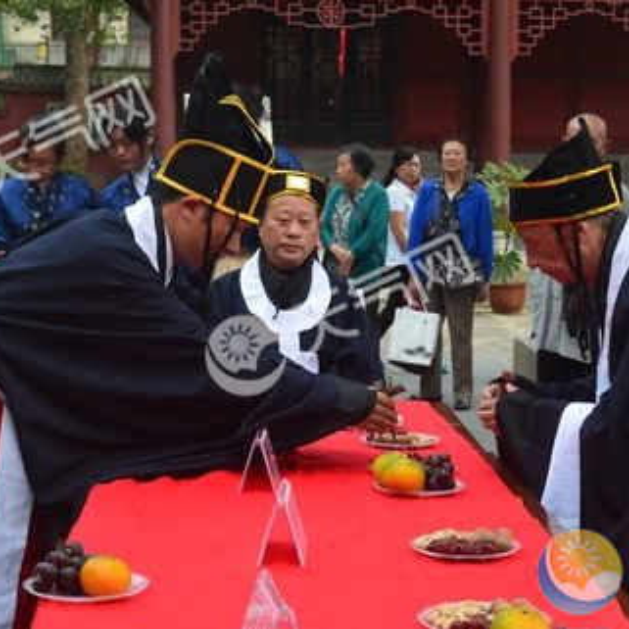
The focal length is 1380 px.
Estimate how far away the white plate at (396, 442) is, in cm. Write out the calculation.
Edge pixels: (363, 441), (439, 441)
Real span ≈ 22.4 cm
Span in pixels = 439 - 363 = 76 px
Depth = focal length * real span / span in pixels = 1380 * 22.4 / 76 = 406.7 cm
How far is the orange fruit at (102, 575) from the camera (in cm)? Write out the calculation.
Edge pixels: (78, 575), (131, 575)
Real span ≈ 9.9 cm
Span in pixels = 131 - 78 = 53 px
Depth = focal length * real span / span in pixels = 1380 * 9.9 / 53 = 257.8 cm
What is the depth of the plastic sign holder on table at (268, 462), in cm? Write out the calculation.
Edge pixels: (265, 427), (239, 491)
Real span ≈ 17.7 cm
Span in pixels = sqrt((265 - 239)^2 + (491 - 427)^2) = 69 px
Depth = focal length * real span / span in pixels = 1380 * 17.7 / 69 = 354.0 cm
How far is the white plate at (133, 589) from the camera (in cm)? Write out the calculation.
Edge pixels: (23, 589), (150, 583)
Real span ≈ 24.1 cm
Span in pixels = sqrt((150 - 23)^2 + (589 - 583)^2) = 127 px
Depth = focal length * real span / span in pixels = 1380 * 24.1 / 127 = 261.9 cm
